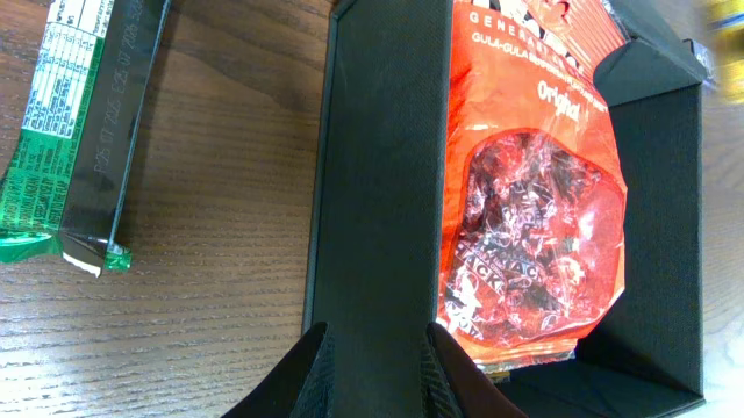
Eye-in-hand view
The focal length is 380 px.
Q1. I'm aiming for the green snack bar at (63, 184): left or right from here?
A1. Hmm, left.

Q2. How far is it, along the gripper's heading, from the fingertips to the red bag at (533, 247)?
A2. Around 4.6 centimetres forward.

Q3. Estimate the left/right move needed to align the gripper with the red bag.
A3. 5.8 centimetres right, approximately.

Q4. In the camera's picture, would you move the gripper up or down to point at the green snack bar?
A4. Up.

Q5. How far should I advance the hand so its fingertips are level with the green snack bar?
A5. About 3.1 centimetres along the axis.

